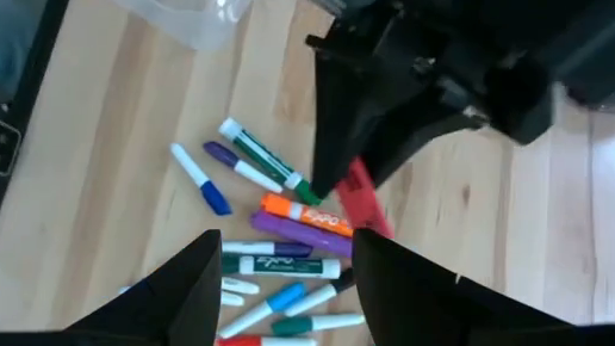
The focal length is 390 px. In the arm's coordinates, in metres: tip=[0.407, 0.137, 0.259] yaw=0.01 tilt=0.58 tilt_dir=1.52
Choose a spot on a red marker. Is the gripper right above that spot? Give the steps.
Red marker: pixel (243, 345)
Spot straight below the gripper: (259, 264)
Error right in the picture ≈ -0.014 m
Error up in the picture ≈ -0.071 m
Picture right, in the arm's axes = (cos(yaw), sin(yaw)) = (cos(0.01), sin(0.01)) = (1.000, 0.010)
Picture up, in the arm's axes = (-sin(yaw), cos(yaw)) = (-0.010, 1.000)
Move = error right × picture right + error up × picture up = -0.014 × (1.000, 0.010) + (-0.071) × (-0.010, 1.000) = (-0.013, -0.071) m
Goal = tip + move = (0.407, 0.137) + (-0.013, -0.071) = (0.394, 0.066) m
Distance to move = √((-0.013)² + (-0.071)²) = 0.072 m
Lined up (within 0.02 m)? 0.072 ≥ 0.02, so no
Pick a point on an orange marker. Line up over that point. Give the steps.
Orange marker: pixel (278, 205)
Spot straight below the gripper: (259, 264)
Error right in the picture ≈ 0.018 m
Error up in the picture ≈ 0.054 m
Picture right, in the arm's axes = (cos(yaw), sin(yaw)) = (cos(0.01), sin(0.01)) = (1.000, 0.010)
Picture up, in the arm's axes = (-sin(yaw), cos(yaw)) = (-0.010, 1.000)
Move = error right × picture right + error up × picture up = 0.018 × (1.000, 0.010) + 0.054 × (-0.010, 1.000) = (0.017, 0.054) m
Goal = tip + move = (0.407, 0.137) + (0.017, 0.054) = (0.424, 0.191) m
Distance to move = √(0.017² + 0.054²) = 0.057 m
Lined up before the move (within 0.02 m)? 0.057 ≥ 0.02, so no
